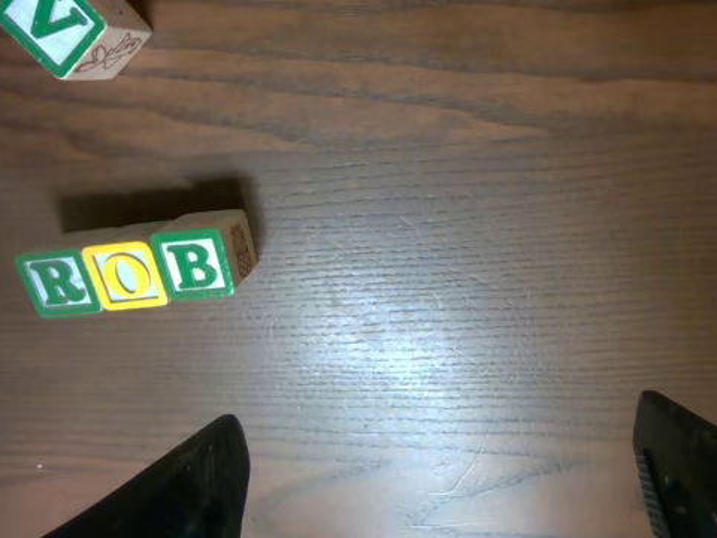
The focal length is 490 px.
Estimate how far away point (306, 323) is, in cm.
24.4
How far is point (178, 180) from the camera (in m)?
0.218
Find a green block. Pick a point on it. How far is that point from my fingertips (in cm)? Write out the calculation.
Where the fingertips would meet: at (422, 444), depth ≈ 9.5 cm
Green block: at (51, 269), depth ≈ 20.3 cm
Forward = object depth - fingertip depth = 20.3 - 9.5 = 10.8 cm
Right of the fingertips ≈ -15.7 cm
Down from the fingertips ≈ -3.3 cm
Distance = sqrt(forward^2 + right^2 + down^2) = sqrt(10.8^2 + (-15.7)^2 + (-3.3)^2) = 19.3 cm
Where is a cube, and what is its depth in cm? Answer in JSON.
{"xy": [81, 36], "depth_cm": 16.9}
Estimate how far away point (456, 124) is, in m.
0.207
